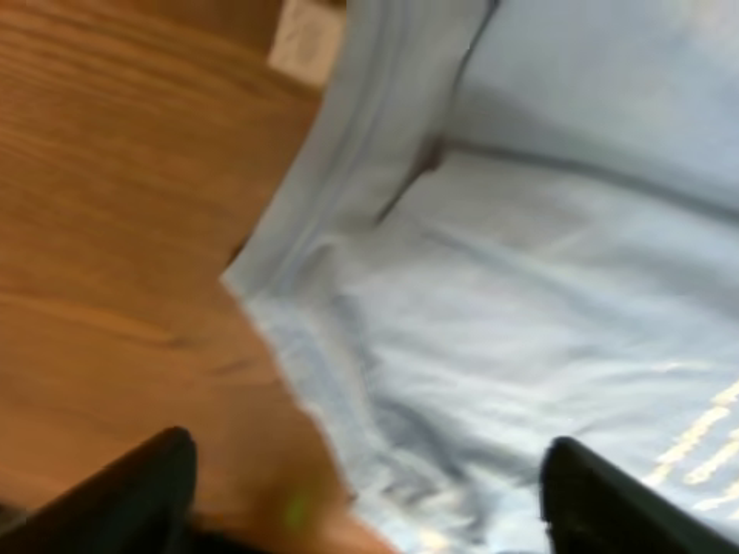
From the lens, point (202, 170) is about 22cm away.
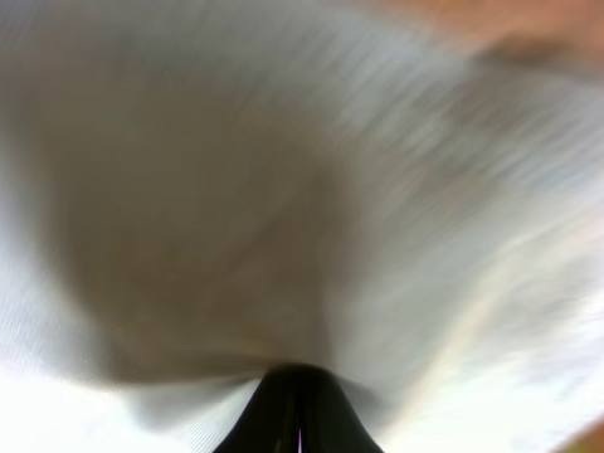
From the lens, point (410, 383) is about 10cm away.
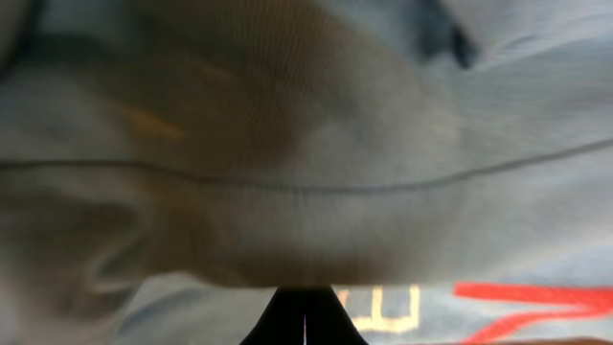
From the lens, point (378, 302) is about 11cm away.
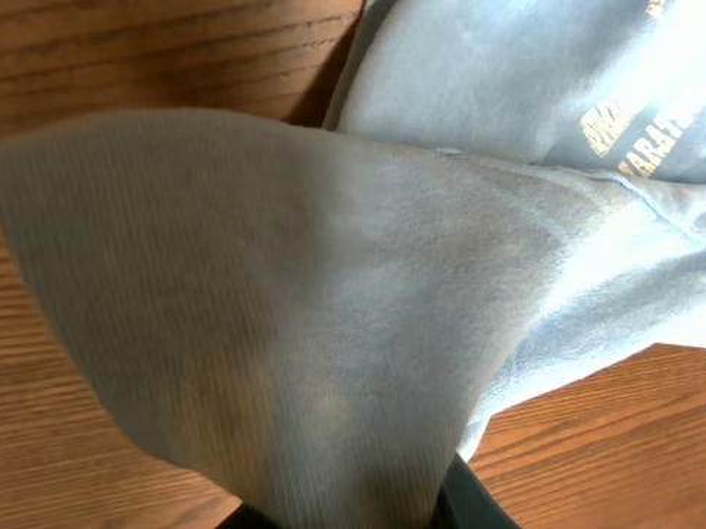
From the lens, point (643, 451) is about 27cm away.
